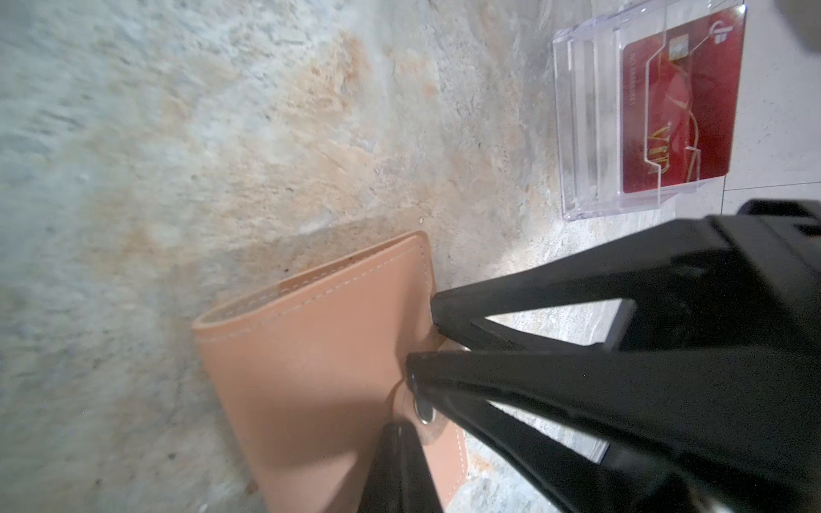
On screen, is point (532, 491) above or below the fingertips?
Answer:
Below
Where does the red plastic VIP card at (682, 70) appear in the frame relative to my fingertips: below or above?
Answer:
Above
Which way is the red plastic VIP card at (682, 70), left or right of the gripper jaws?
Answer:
Right
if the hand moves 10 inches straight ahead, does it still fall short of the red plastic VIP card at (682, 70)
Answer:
No
